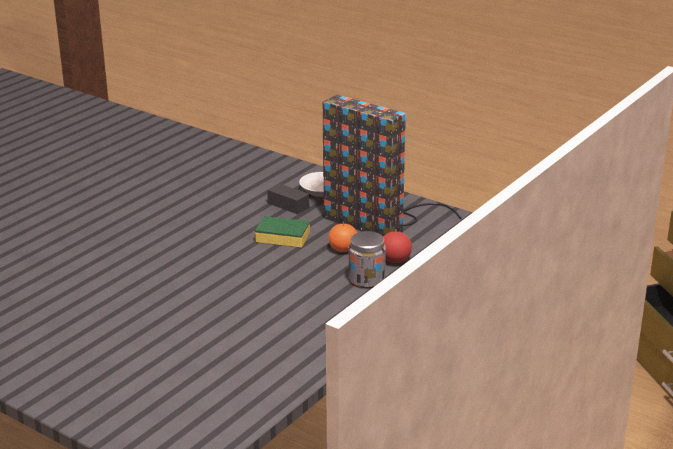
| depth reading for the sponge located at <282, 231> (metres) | 2.60 |
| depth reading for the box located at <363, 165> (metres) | 2.58 |
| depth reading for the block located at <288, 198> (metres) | 2.74 |
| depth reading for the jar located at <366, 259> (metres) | 2.41 |
